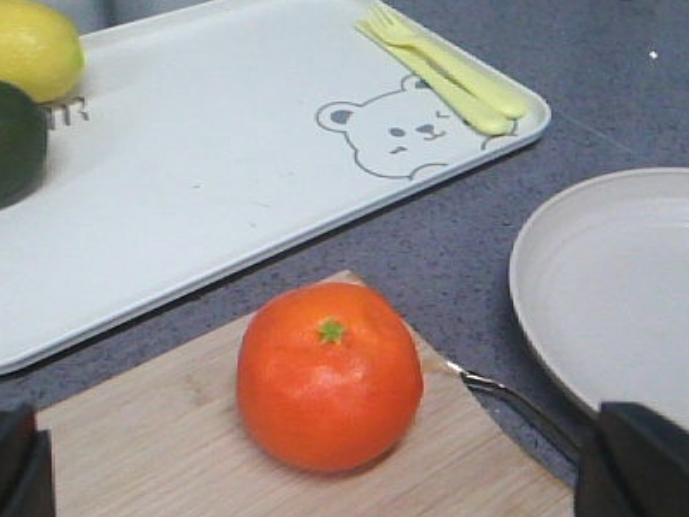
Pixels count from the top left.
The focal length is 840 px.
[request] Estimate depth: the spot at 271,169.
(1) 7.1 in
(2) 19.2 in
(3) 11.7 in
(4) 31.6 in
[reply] 2
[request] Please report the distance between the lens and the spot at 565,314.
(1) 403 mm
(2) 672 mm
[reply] 1
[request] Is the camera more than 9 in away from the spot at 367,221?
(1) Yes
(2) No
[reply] 1
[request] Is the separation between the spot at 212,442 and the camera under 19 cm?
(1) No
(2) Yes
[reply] 1
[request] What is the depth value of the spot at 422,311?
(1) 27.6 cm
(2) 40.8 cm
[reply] 2
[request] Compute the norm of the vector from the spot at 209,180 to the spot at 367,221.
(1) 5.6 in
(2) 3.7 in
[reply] 2
